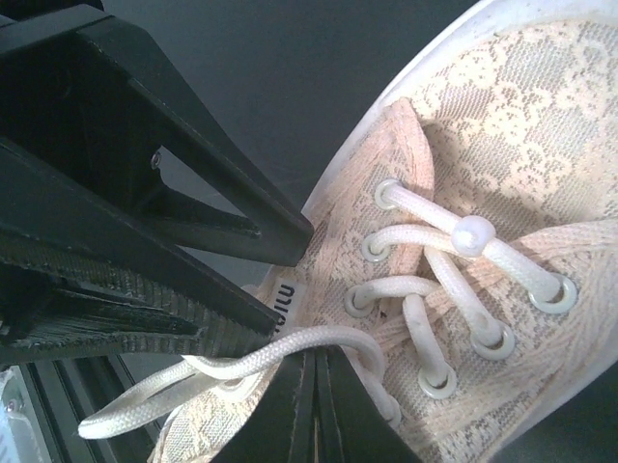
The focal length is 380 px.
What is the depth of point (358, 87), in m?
0.171
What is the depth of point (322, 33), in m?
0.188
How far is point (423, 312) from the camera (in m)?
0.084
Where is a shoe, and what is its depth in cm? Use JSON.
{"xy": [486, 149], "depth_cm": 10.5}
